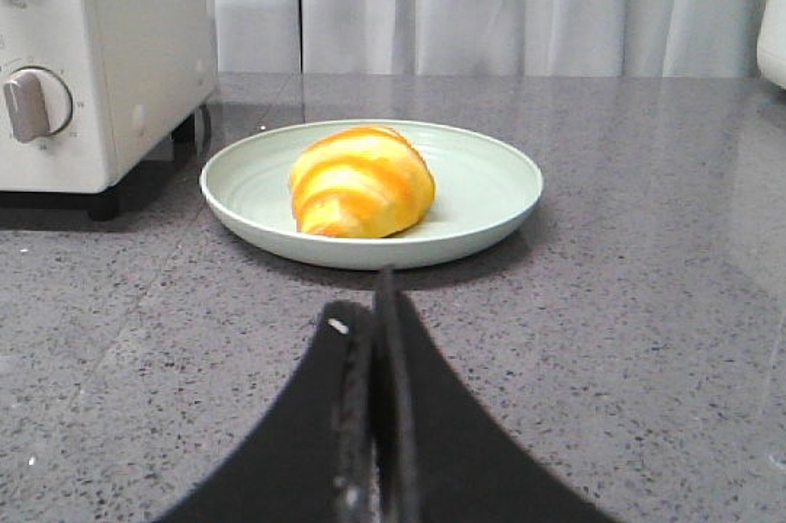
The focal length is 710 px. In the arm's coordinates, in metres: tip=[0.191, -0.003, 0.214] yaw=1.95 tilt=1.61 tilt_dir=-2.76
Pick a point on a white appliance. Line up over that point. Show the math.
White appliance: pixel (55, 35)
Where the gripper would land: below the image
Offset right in the image ≈ -0.153 m
Offset up in the image ≈ 0.254 m
Image right, in the arm's axes = (cos(yaw), sin(yaw)) = (cos(1.95), sin(1.95)) = (-0.370, 0.929)
Image up, in the arm's axes = (-sin(yaw), cos(yaw)) = (-0.929, -0.370)
Move = offset right × image right + offset up × image up = -0.153 × (-0.370, 0.929) + 0.254 × (-0.929, -0.370) = (-0.179, -0.236) m
Goal = tip + move = (0.191, -0.003) + (-0.179, -0.236) = (0.012, -0.239) m
Distance to move = √((-0.179)² + (-0.236)²) = 0.296 m
Already lined up (within 0.02 m)? 0.296 ≥ 0.02, so no
